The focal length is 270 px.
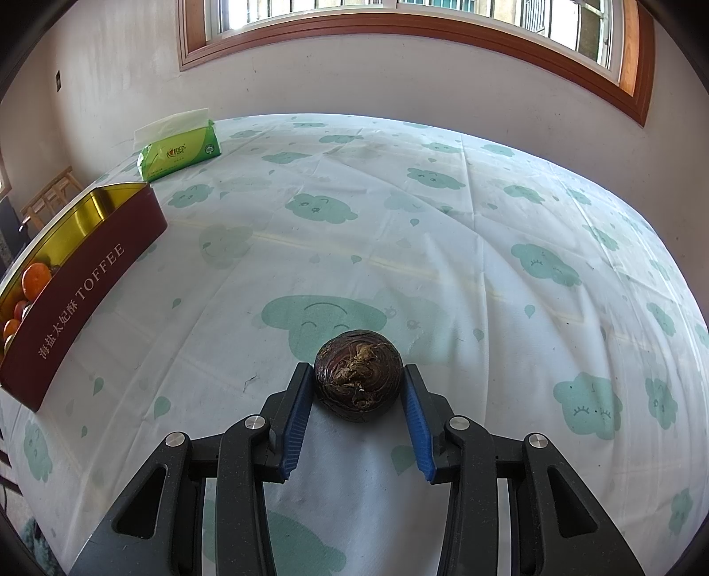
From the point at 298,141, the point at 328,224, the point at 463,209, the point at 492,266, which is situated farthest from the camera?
the point at 298,141

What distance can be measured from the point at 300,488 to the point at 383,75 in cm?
81.3

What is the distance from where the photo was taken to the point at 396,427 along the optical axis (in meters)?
0.113

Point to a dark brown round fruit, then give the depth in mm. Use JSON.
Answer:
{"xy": [358, 372], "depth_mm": 104}

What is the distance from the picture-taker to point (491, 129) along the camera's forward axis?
1.805ft

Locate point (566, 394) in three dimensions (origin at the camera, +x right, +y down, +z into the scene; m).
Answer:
(0.121, 0.054, 0.115)

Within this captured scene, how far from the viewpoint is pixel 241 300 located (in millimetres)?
160

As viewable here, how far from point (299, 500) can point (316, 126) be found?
513 mm

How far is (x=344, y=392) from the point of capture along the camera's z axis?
10.4cm

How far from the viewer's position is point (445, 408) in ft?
0.283

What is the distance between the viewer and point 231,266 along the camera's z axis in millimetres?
180

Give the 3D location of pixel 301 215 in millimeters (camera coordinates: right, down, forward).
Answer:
(-45, -71, 219)

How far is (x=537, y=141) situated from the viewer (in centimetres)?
51.6

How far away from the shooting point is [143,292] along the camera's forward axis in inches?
6.44

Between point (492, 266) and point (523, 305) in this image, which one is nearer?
point (523, 305)

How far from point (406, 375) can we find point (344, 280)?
0.081 metres

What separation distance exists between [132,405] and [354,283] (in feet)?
0.517

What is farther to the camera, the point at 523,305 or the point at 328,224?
the point at 328,224
